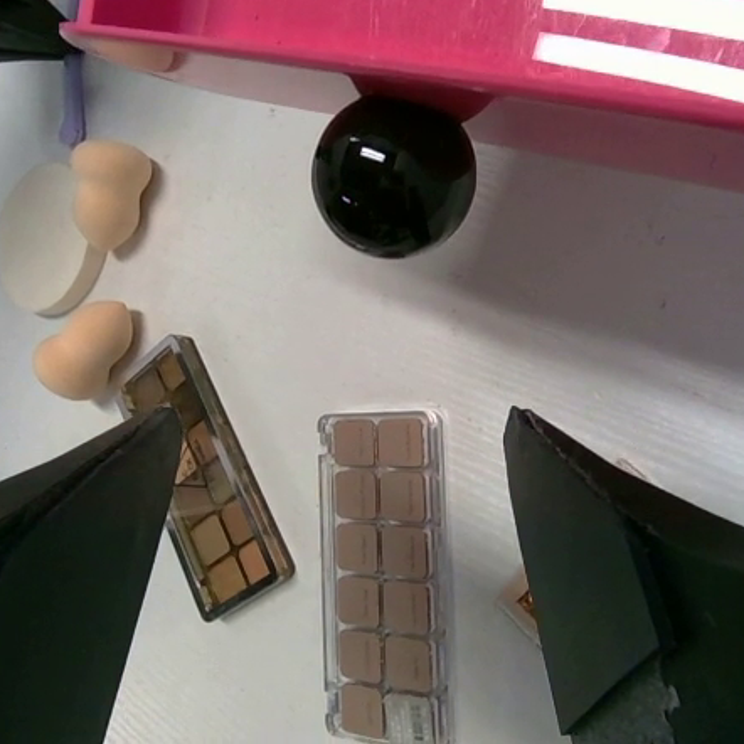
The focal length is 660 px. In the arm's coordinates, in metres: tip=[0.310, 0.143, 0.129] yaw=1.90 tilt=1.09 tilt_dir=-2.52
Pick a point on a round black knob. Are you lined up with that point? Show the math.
Round black knob: at (393, 164)
Spot straight below the gripper: (501, 430)
Error right in the image ~ 0.029 m, after correcting for the viewing angle (in raw pixels, the point is left of the landing spot)
Error up in the image ~ 0.044 m
Image right, in the arm's axes = (cos(yaw), sin(yaw)) = (cos(1.90), sin(1.90)) = (-0.323, 0.946)
Image up, in the arm's axes = (-sin(yaw), cos(yaw)) = (-0.946, -0.323)
Move = error right * image right + error up * image up = 0.029 * (-0.323, 0.946) + 0.044 * (-0.946, -0.323) = (-0.051, 0.013) m
Goal = tip + move = (0.310, 0.143) + (-0.051, 0.013) = (0.259, 0.156) m
Length of the move = sqrt((-0.051)**2 + 0.013**2) = 0.053 m
Lined up (within 0.02 m)? 0.053 >= 0.02, so no
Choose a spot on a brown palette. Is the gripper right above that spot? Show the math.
Brown palette: at (231, 551)
Spot straight below the gripper: (501, 430)
Error right in the image ~ -0.128 m
Error up in the image ~ -0.056 m
Image right, in the arm's axes = (cos(yaw), sin(yaw)) = (cos(1.90), sin(1.90)) = (-0.323, 0.946)
Image up, in the arm's axes = (-sin(yaw), cos(yaw)) = (-0.946, -0.323)
Move = error right * image right + error up * image up = -0.128 * (-0.323, 0.946) + (-0.056) * (-0.946, -0.323) = (0.094, -0.103) m
Goal = tip + move = (0.310, 0.143) + (0.094, -0.103) = (0.404, 0.040) m
Length of the move = sqrt(0.094**2 + (-0.103)**2) = 0.139 m
Lined up (within 0.02 m)? 0.139 >= 0.02, so no
